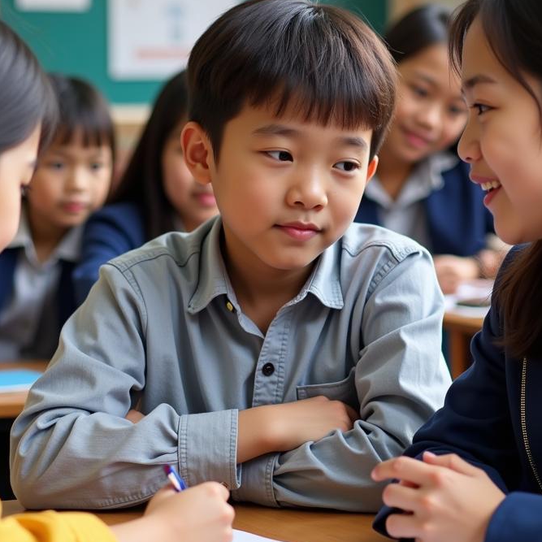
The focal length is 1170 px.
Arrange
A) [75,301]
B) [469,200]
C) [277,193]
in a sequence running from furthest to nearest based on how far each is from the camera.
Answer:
1. [469,200]
2. [75,301]
3. [277,193]

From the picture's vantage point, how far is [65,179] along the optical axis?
3.03 m

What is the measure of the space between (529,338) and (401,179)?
226 centimetres

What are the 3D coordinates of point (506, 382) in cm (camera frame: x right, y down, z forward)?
(25, 12, 124)

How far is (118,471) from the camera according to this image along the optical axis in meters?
1.25

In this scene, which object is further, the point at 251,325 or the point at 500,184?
the point at 251,325

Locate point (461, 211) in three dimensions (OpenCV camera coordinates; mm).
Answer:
(556, -173, 3391)

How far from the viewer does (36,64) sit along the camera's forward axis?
109cm

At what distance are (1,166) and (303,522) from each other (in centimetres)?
48

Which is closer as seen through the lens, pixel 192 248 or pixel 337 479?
pixel 337 479

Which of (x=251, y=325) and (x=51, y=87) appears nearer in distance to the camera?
(x=51, y=87)

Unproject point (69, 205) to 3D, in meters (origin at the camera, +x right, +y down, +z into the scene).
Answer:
(-0.52, -0.17, 3.03)

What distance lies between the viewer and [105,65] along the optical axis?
4.69 metres

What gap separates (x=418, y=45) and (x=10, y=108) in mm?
2455

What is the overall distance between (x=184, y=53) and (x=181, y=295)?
3503mm

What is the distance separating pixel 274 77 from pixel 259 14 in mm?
99

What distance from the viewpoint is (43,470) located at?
1.28 meters

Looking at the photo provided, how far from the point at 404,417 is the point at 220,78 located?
47 centimetres

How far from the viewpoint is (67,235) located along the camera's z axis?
9.96 ft

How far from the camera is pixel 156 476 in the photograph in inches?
49.2

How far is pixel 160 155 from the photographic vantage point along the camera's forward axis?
285 cm

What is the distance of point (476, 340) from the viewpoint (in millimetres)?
1309

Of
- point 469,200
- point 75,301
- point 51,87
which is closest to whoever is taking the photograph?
point 51,87
